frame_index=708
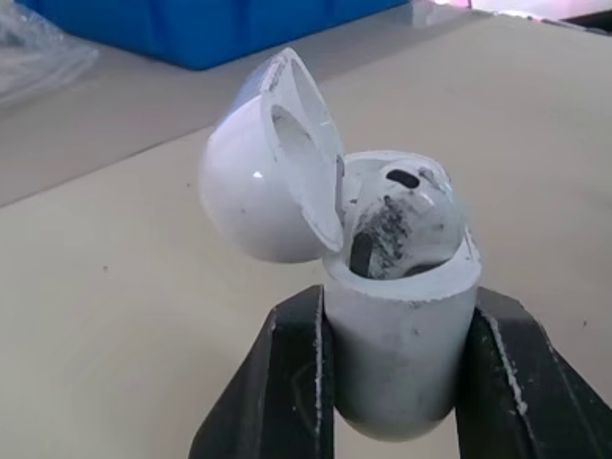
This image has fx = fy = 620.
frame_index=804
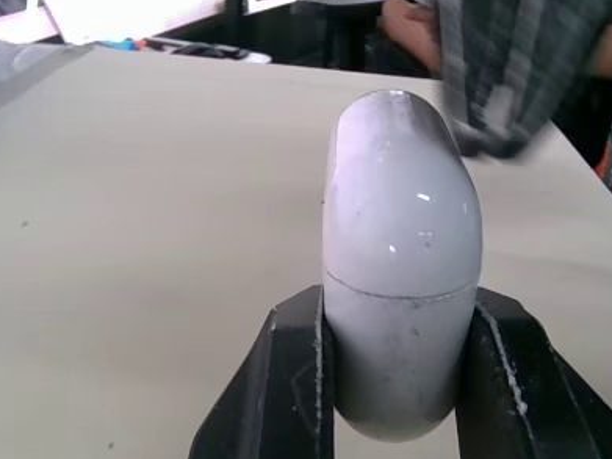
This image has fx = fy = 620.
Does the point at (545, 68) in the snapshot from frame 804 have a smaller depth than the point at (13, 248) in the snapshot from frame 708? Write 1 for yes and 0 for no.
1
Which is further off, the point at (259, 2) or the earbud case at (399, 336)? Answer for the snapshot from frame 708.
the point at (259, 2)
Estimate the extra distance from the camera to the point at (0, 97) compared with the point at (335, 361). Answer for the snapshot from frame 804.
36.7 cm
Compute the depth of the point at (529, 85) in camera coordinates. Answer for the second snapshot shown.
7.1 cm
